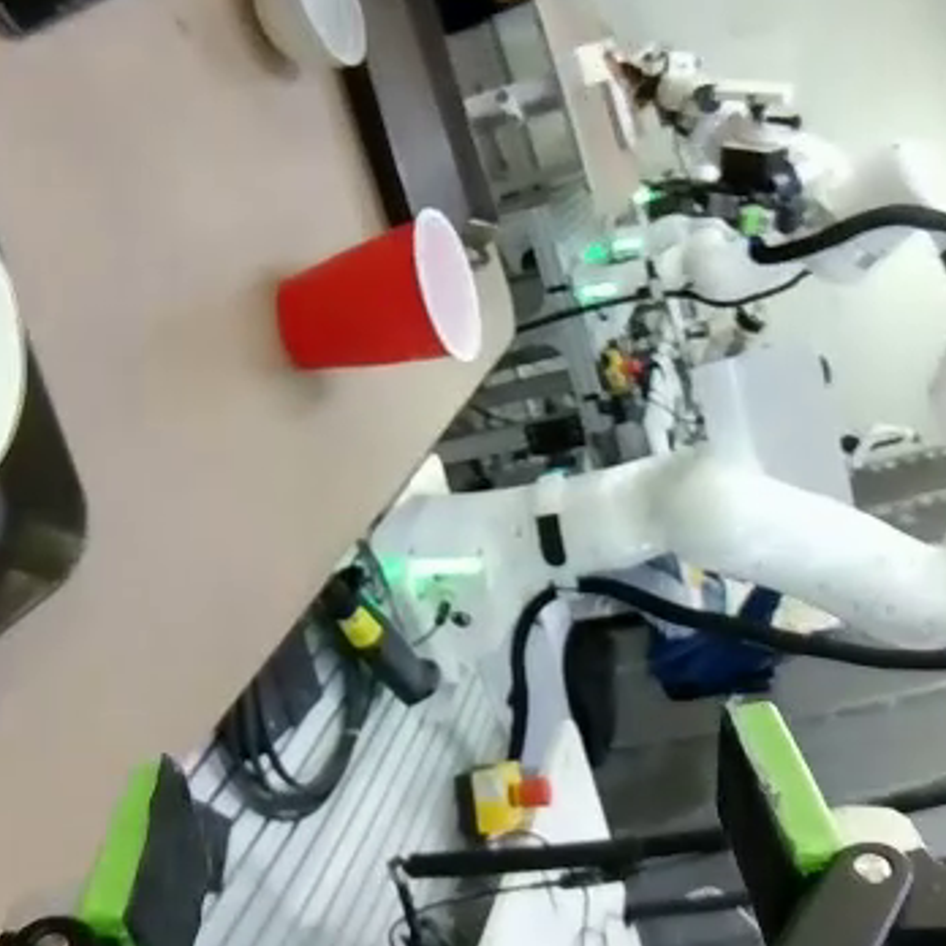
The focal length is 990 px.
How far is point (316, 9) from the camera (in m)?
0.706
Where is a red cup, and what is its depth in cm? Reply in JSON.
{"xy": [395, 300], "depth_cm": 59.5}
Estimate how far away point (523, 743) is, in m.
1.293
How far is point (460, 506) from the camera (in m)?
1.163
